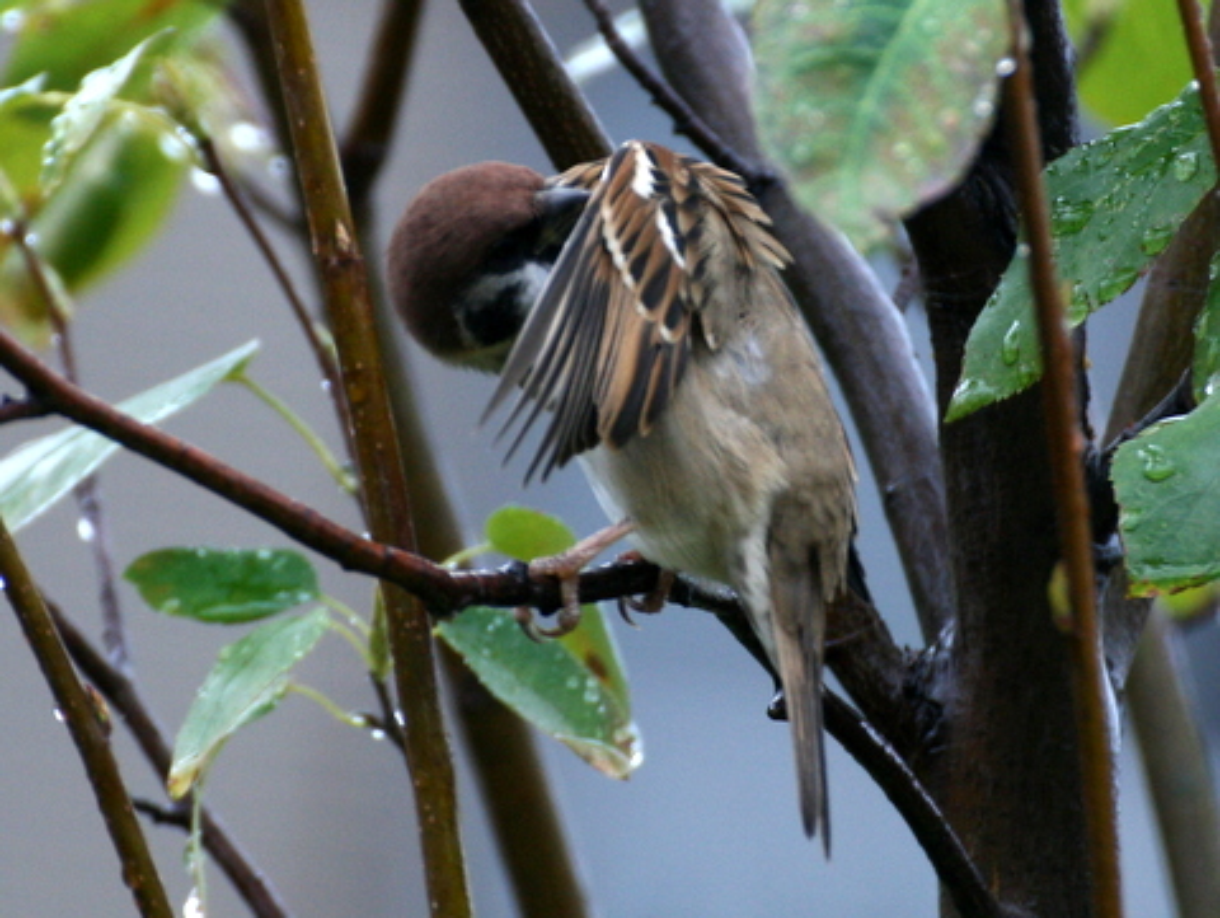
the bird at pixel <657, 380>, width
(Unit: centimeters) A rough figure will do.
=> 5
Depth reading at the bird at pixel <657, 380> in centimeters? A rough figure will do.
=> 31
